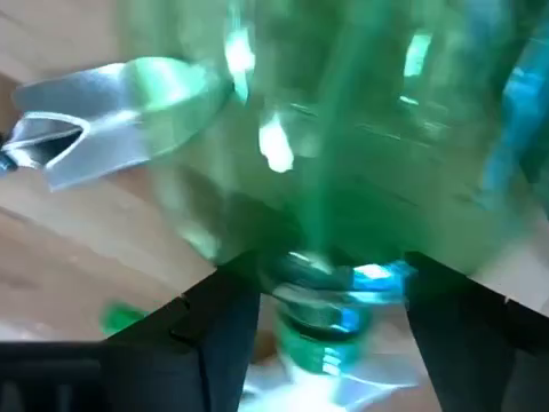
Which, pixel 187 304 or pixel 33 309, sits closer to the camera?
pixel 187 304

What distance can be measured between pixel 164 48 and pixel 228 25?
2.2cm

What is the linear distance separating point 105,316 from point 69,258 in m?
0.03

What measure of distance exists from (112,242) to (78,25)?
73 mm

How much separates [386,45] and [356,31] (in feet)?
0.04

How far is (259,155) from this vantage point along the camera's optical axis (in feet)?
0.43

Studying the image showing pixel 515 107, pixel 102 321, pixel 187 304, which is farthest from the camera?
pixel 102 321

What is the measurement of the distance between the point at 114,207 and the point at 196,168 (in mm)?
33

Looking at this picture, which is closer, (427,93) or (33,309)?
(427,93)

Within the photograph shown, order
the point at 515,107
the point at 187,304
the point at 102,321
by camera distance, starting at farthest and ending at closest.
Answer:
the point at 102,321
the point at 515,107
the point at 187,304

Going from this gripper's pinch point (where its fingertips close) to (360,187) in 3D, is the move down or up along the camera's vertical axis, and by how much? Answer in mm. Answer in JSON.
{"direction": "up", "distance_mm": 27}

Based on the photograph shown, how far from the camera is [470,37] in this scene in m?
0.12

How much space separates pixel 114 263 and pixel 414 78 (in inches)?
4.96

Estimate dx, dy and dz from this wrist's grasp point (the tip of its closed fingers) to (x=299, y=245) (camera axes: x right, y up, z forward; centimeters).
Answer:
(-0.9, 0.6, 2.6)

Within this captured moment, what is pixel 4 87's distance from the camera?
130 mm

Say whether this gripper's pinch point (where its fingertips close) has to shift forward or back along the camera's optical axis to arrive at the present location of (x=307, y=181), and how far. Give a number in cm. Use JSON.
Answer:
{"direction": "forward", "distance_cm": 2.3}

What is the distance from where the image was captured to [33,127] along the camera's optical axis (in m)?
0.12

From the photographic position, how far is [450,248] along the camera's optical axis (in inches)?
5.29

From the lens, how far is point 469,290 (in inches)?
2.97

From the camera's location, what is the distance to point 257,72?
0.12m

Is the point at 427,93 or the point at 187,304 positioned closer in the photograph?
the point at 187,304

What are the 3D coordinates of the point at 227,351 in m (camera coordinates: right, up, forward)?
(-0.009, -0.029, 0.075)

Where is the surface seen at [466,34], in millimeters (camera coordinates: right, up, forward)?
(63, 56, 116)

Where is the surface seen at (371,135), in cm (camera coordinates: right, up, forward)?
(3.4, 2.4, 12.7)

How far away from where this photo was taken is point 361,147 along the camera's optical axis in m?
0.13

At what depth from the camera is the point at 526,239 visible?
132 mm

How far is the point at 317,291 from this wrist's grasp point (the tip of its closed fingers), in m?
0.02
